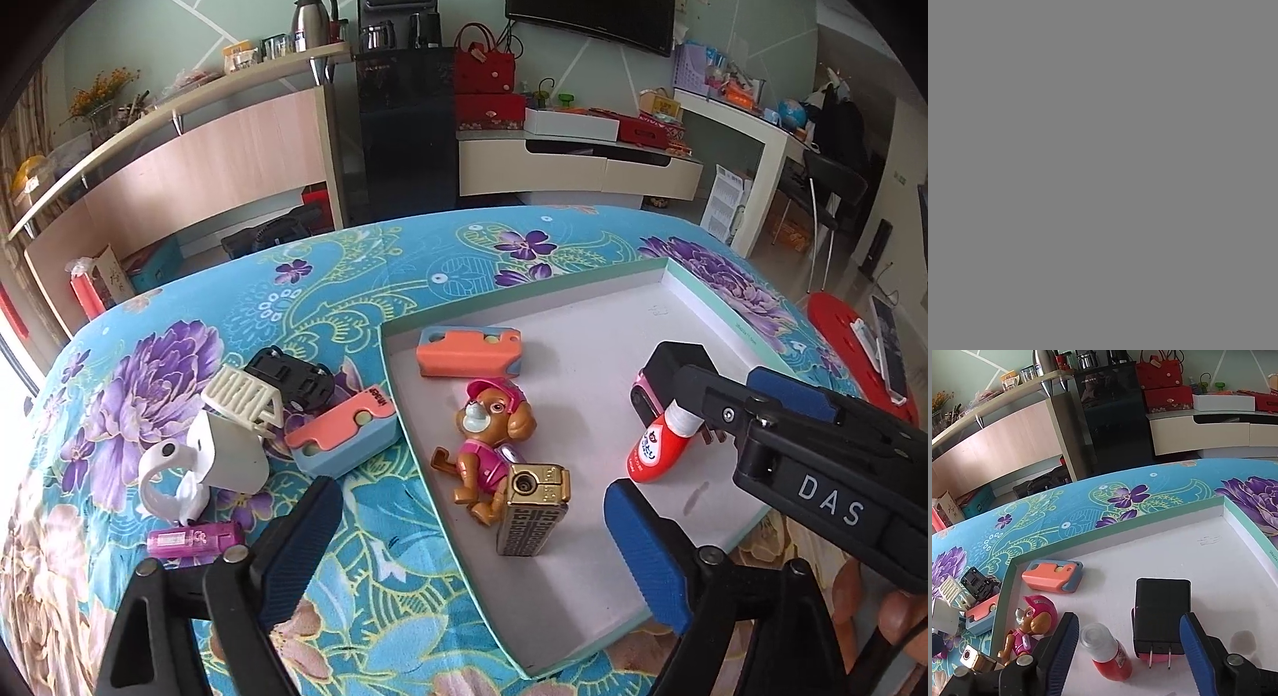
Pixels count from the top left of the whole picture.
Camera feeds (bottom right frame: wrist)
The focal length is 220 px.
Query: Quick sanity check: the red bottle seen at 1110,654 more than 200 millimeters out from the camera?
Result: no
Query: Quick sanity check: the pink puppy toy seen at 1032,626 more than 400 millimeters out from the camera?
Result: no
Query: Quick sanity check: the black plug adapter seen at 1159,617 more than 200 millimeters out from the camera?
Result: no
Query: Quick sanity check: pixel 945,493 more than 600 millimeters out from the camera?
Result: yes
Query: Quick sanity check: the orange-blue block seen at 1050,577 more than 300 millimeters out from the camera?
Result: no
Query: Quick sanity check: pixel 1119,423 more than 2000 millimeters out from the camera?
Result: no
